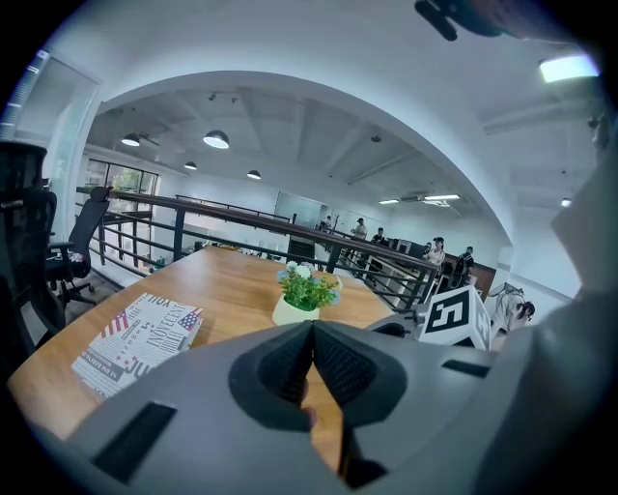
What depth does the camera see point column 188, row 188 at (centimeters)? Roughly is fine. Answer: about 511 centimeters
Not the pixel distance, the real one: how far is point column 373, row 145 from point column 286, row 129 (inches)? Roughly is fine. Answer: about 95 inches
